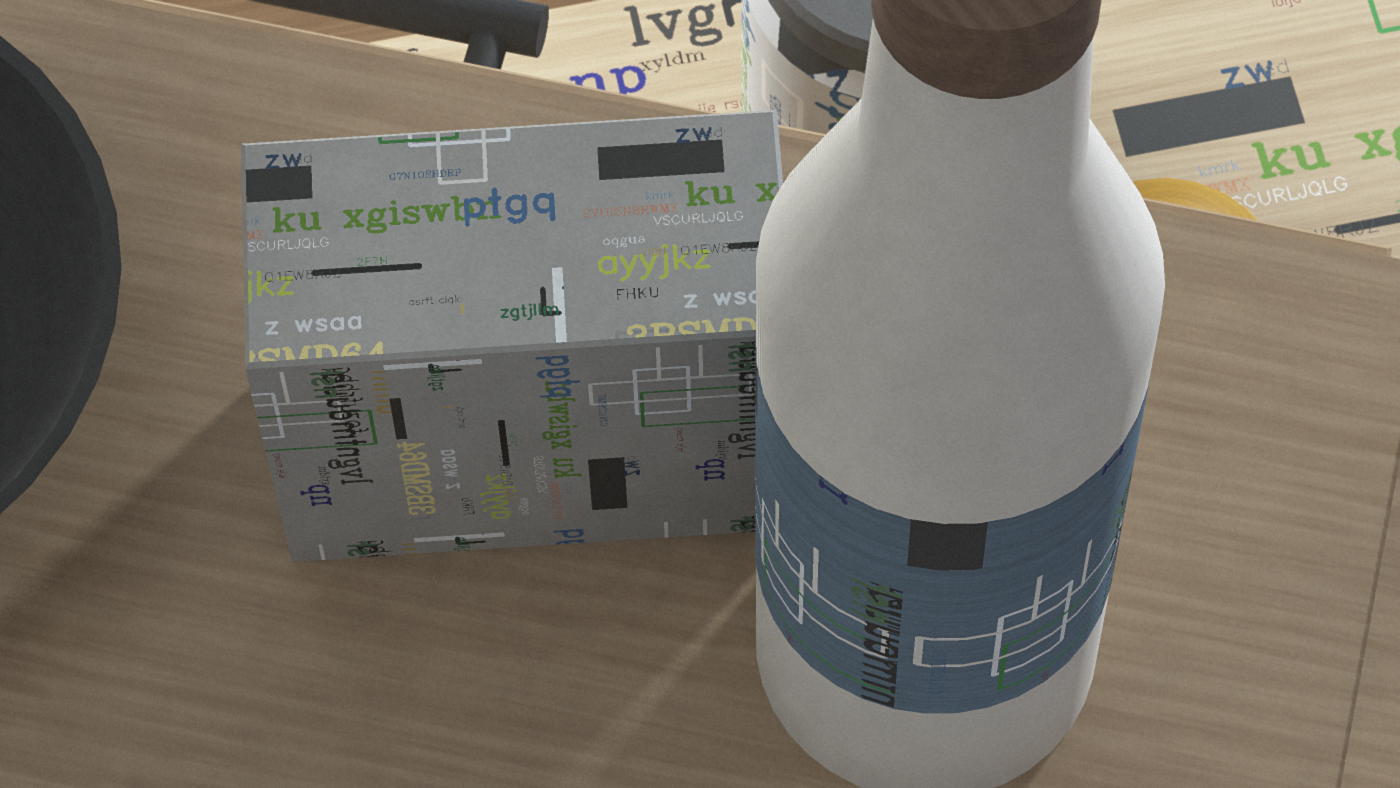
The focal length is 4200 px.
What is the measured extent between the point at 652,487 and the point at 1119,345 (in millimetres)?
146

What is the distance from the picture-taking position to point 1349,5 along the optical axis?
48.52 inches

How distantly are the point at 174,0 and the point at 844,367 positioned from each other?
1.749 metres

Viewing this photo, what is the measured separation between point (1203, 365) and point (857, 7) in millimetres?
327

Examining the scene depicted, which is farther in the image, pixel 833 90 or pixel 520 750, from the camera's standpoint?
pixel 833 90

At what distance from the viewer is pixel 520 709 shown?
735 millimetres

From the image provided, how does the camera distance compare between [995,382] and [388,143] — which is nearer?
[995,382]

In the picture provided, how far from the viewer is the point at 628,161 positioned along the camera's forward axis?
2.276ft

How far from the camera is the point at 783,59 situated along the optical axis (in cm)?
109.1

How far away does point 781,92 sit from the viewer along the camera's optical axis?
3.633 ft

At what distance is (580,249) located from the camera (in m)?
0.686

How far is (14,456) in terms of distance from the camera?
2.414ft

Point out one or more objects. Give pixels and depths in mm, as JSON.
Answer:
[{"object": "bottle", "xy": [949, 399], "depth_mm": 595}]

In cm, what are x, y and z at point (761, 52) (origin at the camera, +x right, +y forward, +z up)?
(1.6, 110.4, 9.0)

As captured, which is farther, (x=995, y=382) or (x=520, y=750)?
(x=520, y=750)

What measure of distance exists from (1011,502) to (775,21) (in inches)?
19.11

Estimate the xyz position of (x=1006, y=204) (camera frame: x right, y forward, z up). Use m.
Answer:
(0.041, 0.566, 0.026)

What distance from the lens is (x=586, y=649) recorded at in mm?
740
